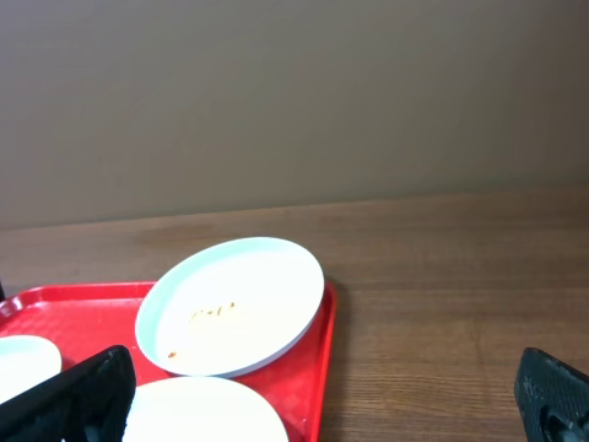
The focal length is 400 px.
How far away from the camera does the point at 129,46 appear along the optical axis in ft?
1.93

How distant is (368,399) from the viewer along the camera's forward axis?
11.66 inches

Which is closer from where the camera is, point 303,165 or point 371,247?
point 371,247

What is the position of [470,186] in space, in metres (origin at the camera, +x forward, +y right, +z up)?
(0.598, 0.274, 0.054)

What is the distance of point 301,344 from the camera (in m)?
0.35

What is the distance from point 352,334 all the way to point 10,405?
1.045 ft

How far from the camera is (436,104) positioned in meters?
0.55

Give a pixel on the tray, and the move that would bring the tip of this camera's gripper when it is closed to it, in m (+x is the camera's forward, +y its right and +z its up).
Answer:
[309,367], offset (0.236, 0.006, -0.087)

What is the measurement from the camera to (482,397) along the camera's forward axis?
0.28 metres

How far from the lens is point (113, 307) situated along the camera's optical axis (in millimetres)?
467

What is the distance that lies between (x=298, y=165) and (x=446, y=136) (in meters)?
0.23

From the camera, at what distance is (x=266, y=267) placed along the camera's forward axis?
1.444 feet

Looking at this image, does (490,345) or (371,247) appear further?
(371,247)

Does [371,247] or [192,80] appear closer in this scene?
[371,247]

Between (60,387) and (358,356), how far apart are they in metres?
0.29

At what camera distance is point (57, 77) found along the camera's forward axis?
627 mm

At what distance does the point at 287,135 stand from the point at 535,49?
36.0cm

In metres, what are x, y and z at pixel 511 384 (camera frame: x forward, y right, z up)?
(0.282, 0.161, -0.122)
